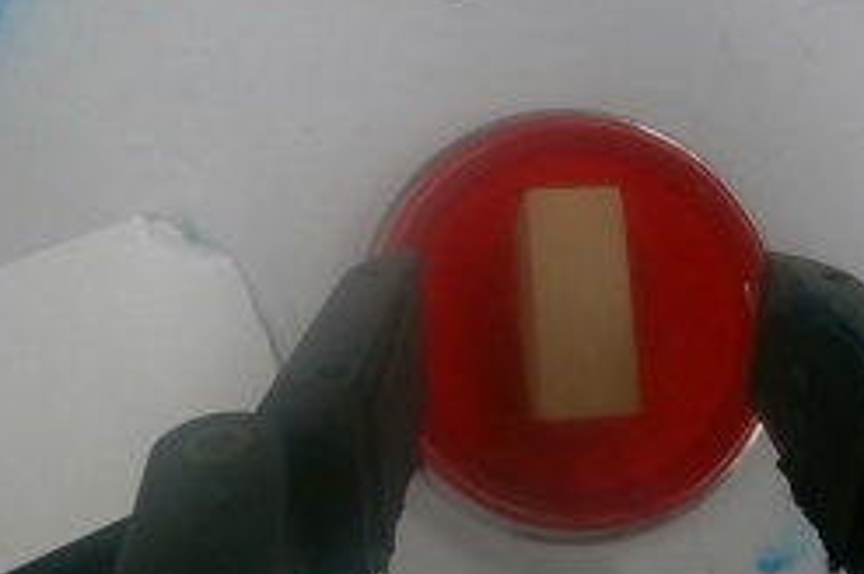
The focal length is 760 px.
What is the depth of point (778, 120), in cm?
16.7
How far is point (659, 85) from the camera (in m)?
0.164
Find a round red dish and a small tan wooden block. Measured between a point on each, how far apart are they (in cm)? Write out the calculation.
Round red dish: pixel (596, 474), depth ≈ 13.6 cm
Small tan wooden block: pixel (578, 351), depth ≈ 11.6 cm
Difference across the image ≈ 2.4 cm
Depth difference = 13.6 − 11.6 = 2.0 cm
Straight-line distance = √(difference across the image² + depth difference²) = √(2.4² + 2.0²) = 3.1 cm
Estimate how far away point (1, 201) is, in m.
0.142
